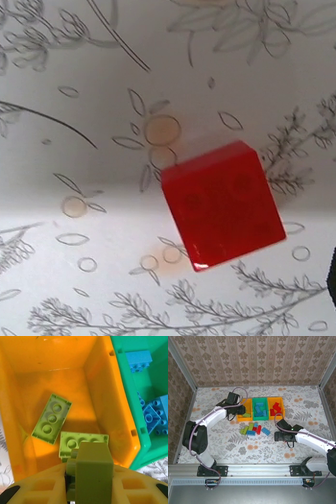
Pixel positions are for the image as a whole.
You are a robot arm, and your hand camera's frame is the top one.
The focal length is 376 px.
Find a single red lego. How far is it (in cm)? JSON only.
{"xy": [222, 204], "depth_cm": 11.6}
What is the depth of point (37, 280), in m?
0.14
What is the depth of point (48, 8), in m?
0.13
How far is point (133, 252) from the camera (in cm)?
13.8
